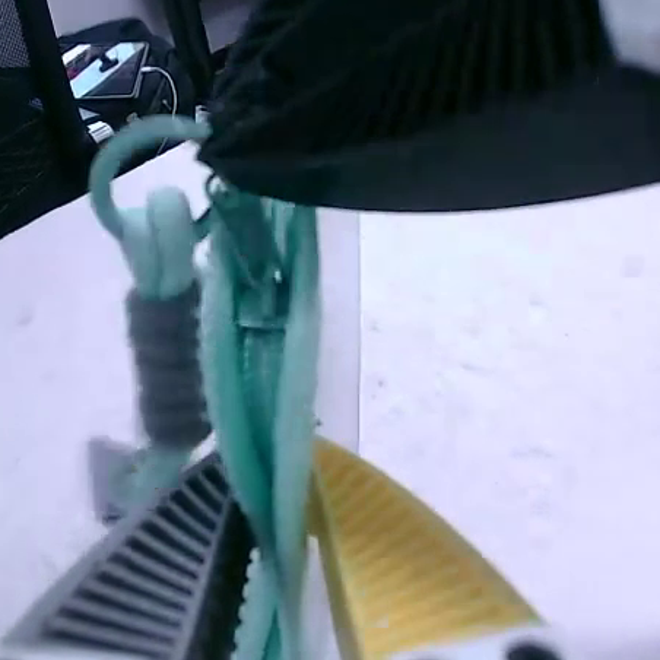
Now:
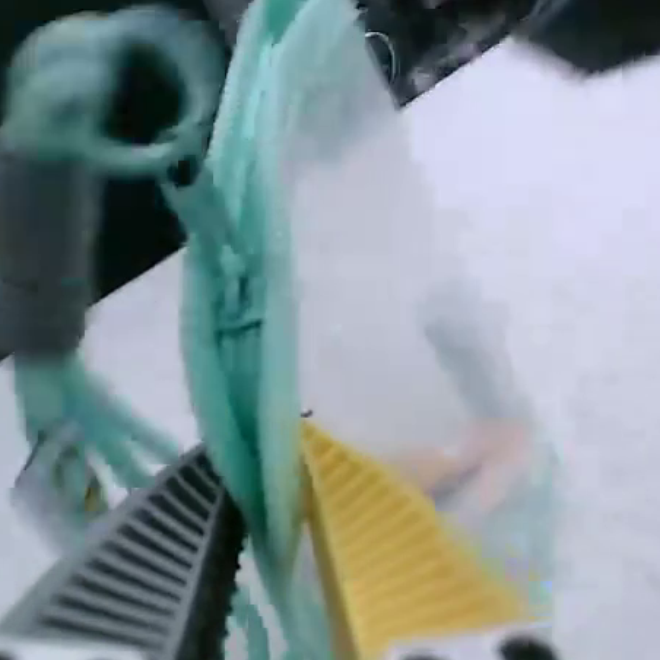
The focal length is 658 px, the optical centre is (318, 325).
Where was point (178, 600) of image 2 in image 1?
on the gripper
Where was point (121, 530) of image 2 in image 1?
on the gripper
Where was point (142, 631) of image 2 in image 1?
on the gripper
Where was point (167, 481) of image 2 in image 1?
on the gripper
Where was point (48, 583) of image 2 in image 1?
on the gripper
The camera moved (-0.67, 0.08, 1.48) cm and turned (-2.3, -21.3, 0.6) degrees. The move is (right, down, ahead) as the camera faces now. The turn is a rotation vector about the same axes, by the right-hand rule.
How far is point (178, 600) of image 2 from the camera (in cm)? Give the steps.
Match in image 1: it moves with the camera, so can't triangulate
Estimated depth ≈ 8.9 cm
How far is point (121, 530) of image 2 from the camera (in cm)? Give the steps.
Match in image 1: it moves with the camera, so can't triangulate
Estimated depth ≈ 10.0 cm
